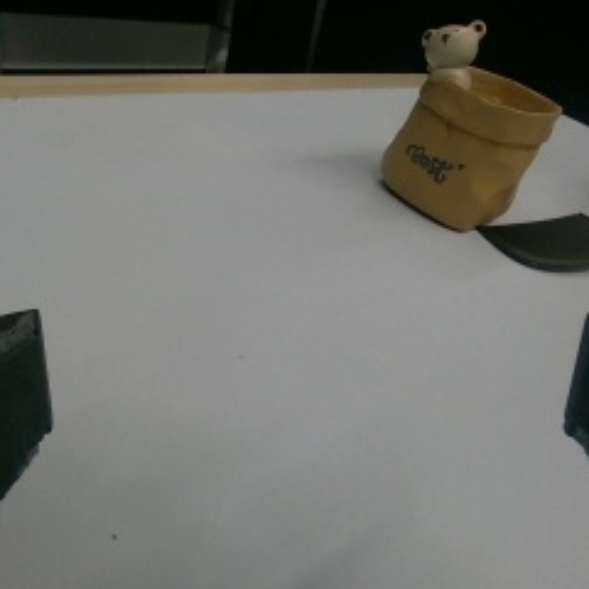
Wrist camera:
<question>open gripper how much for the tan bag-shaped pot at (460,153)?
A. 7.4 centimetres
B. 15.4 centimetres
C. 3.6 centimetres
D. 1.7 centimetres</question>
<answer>A. 7.4 centimetres</answer>
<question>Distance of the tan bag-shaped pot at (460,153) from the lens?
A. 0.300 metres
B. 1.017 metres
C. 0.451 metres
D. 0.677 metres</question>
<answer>A. 0.300 metres</answer>
